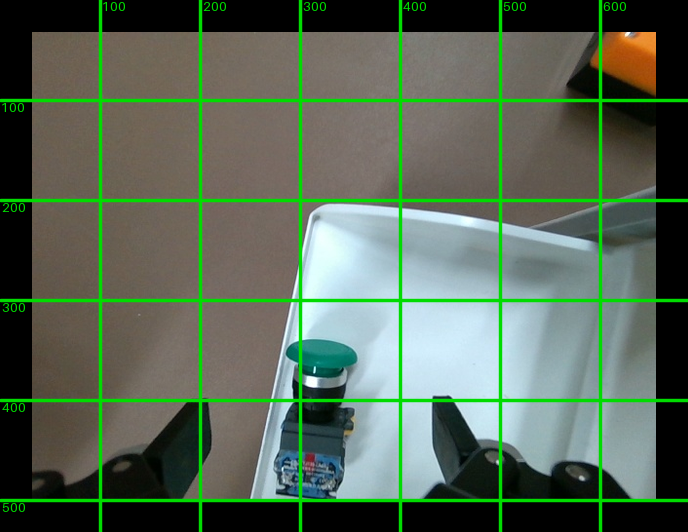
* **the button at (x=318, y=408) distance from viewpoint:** 192 millimeters
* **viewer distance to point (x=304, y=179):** 308 millimeters
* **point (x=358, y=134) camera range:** 306 millimeters
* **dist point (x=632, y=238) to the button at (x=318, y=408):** 169 millimeters
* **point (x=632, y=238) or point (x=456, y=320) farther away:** point (x=456, y=320)
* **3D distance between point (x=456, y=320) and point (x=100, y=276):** 291 millimeters
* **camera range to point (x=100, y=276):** 317 millimeters
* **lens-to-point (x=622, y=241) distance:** 173 millimeters
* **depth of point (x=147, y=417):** 316 millimeters
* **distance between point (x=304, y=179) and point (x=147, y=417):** 239 millimeters
